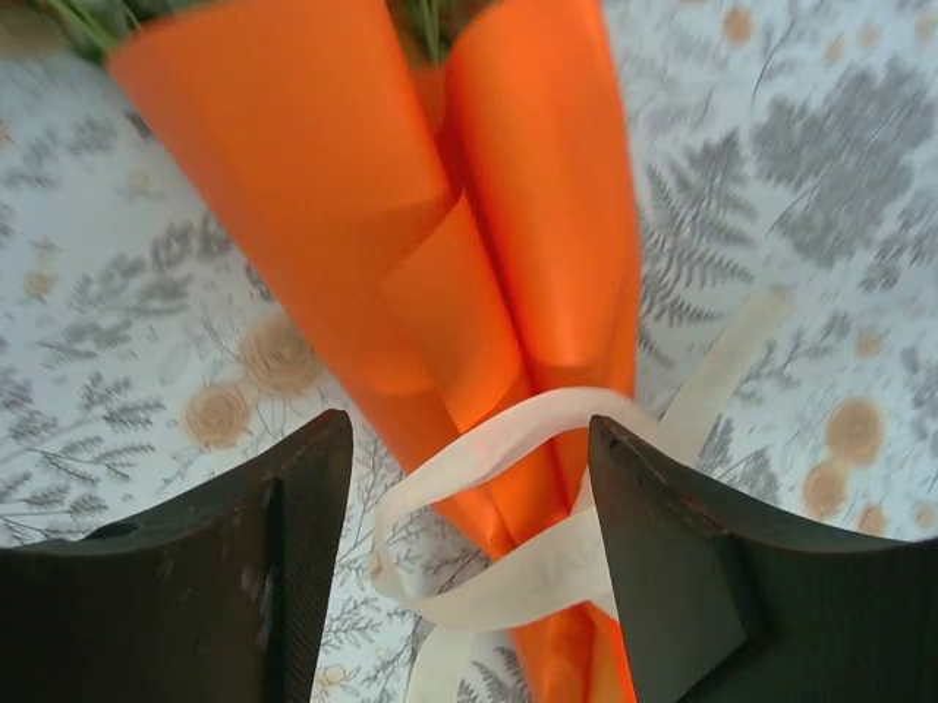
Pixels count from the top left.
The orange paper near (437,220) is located 8 centimeters from the end effector's fingertips.
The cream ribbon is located 7 centimeters from the end effector's fingertips.
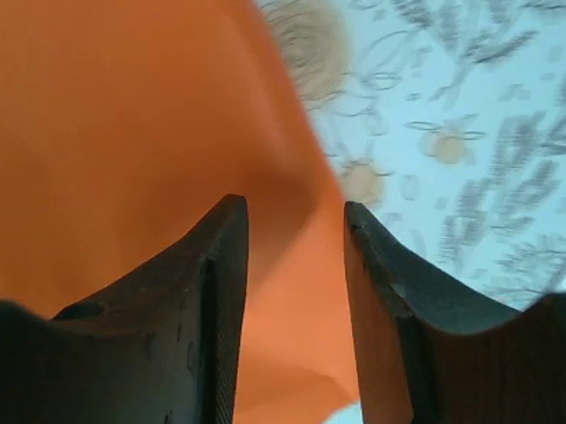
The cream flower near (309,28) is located 7 centimeters from the end effector's fingertips.
